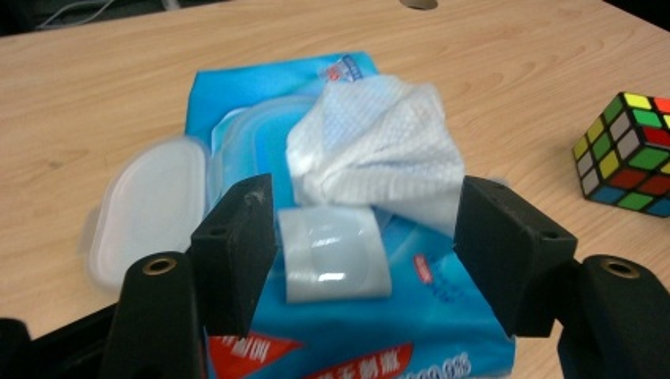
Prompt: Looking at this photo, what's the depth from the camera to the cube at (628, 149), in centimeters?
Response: 21.4 centimeters

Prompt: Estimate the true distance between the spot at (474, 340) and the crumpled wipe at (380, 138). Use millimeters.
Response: 90 millimeters

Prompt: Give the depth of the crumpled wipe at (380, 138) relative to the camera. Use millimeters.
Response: 157 millimeters

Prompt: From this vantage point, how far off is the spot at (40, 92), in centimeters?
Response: 28.6 centimeters

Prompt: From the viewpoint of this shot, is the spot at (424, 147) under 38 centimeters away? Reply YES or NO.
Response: YES

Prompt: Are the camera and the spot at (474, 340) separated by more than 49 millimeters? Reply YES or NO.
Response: YES

